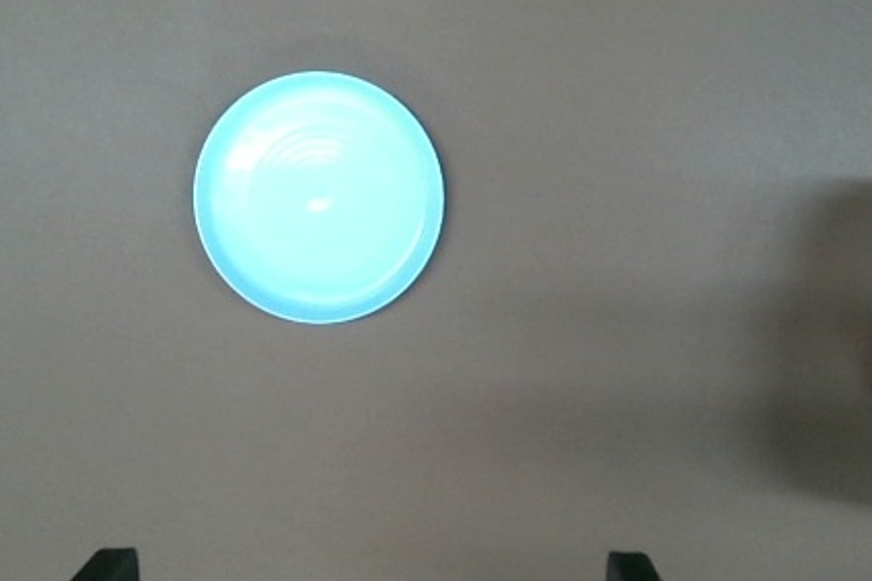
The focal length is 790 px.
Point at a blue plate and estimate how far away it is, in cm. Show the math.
Position in the image: (318, 178)
Endpoints: (318, 72), (318, 323)
Size in the image = 323 − 72 = 251 px
Real size ≈ 18.5 cm
Depth = focal length × real size / size in the image = 790 × 18.5 / 251 = 58.2 cm
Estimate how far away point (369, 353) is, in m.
0.616
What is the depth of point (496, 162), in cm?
60.1
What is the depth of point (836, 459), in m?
0.629
